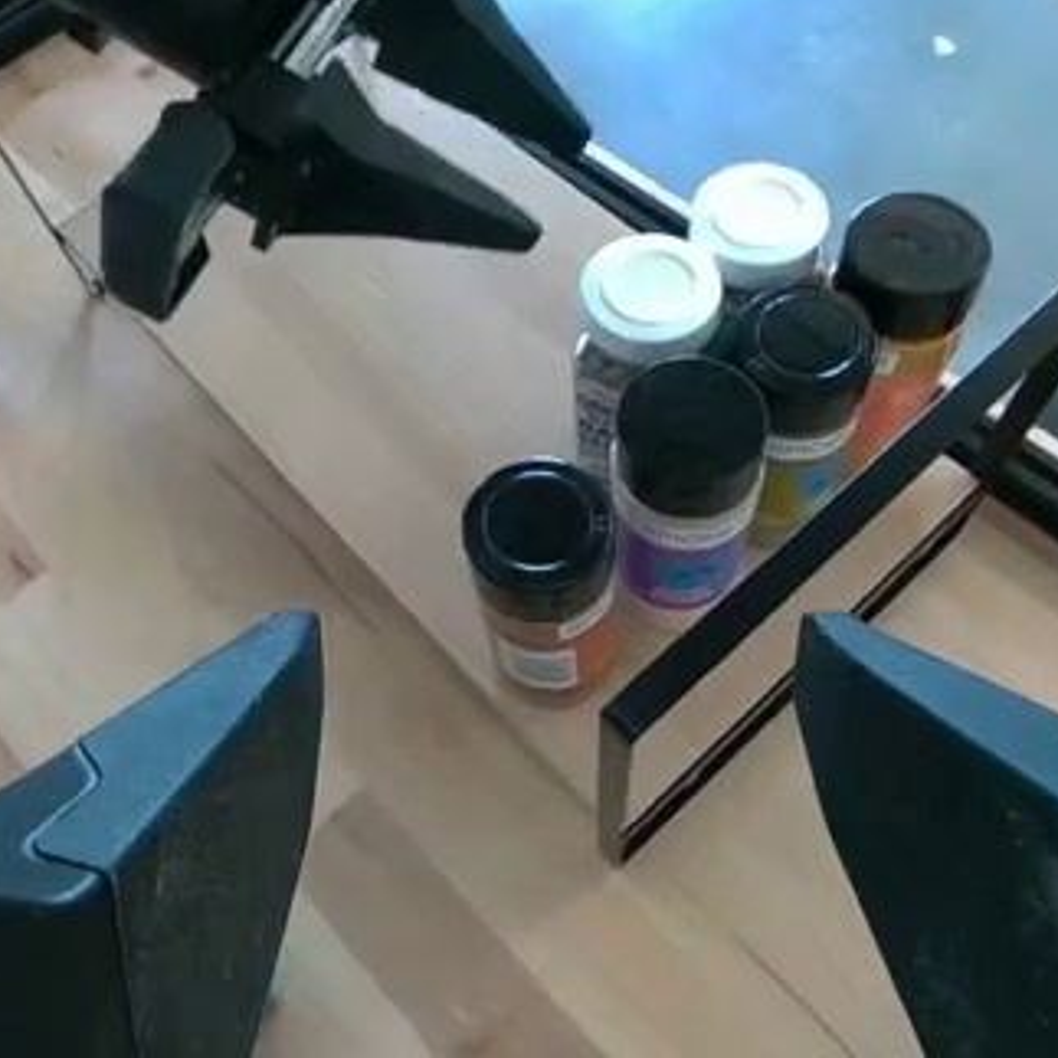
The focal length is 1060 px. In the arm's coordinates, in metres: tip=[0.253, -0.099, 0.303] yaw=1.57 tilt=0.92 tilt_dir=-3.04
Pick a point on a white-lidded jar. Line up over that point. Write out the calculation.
White-lidded jar: at (653, 283)
Spot straight below the gripper: (604, 987)
Offset right in the image ≈ 0.028 m
Offset up in the image ≈ 0.189 m
Image right, in the arm's axes = (cos(yaw), sin(yaw)) = (cos(1.57), sin(1.57)) = (0.001, 1.000)
Image up, in the arm's axes = (-sin(yaw), cos(yaw)) = (-1.000, 0.001)
Move = offset right × image right + offset up × image up = 0.028 × (0.001, 1.000) + 0.189 × (-1.000, 0.001) = (-0.189, 0.028) m
New position = tip + move = (0.253, -0.099) + (-0.189, 0.028) = (0.064, -0.071) m
Length of the move = √((-0.189)² + 0.028²) = 0.191 m
Lined up to begin with (within 0.02 m)? 0.191 ≥ 0.02, so no
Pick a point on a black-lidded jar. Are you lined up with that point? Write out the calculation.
Black-lidded jar: at (797, 348)
Spot straight below the gripper: (604, 987)
Offset right in the image ≈ 0.070 m
Offset up in the image ≈ 0.161 m
Image right, in the arm's axes = (cos(yaw), sin(yaw)) = (cos(1.57), sin(1.57)) = (0.001, 1.000)
Image up, in the arm's axes = (-sin(yaw), cos(yaw)) = (-1.000, 0.001)
Move = offset right × image right + offset up × image up = 0.070 × (0.001, 1.000) + 0.161 × (-1.000, 0.001) = (-0.161, 0.070) m
New position = tip + move = (0.253, -0.099) + (-0.161, 0.070) = (0.092, -0.029) m
Length of the move = √((-0.161)² + 0.070²) = 0.176 m
Lined up (within 0.02 m)? 0.176 ≥ 0.02, so no
